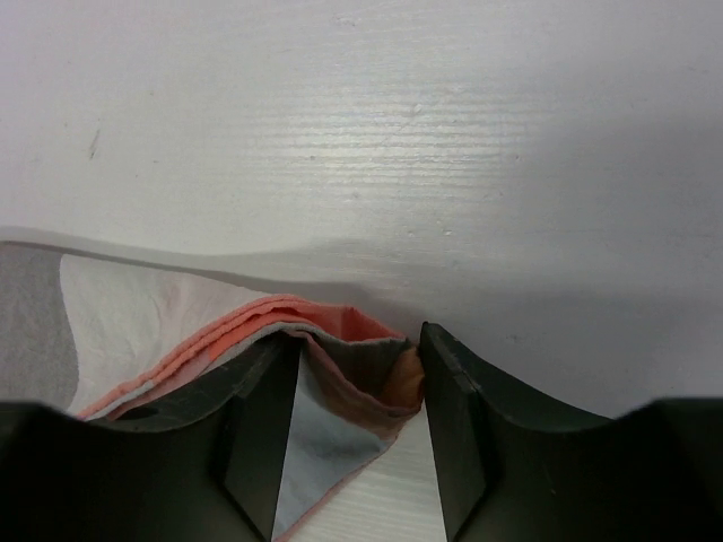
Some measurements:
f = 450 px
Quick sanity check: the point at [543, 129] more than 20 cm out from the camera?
No.
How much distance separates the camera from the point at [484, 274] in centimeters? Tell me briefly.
From the viewpoint of this photo, the point at [484, 274] is 13.8 cm away.
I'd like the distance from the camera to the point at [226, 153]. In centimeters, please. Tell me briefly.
Looking through the camera, the point at [226, 153] is about 16.0 cm away.
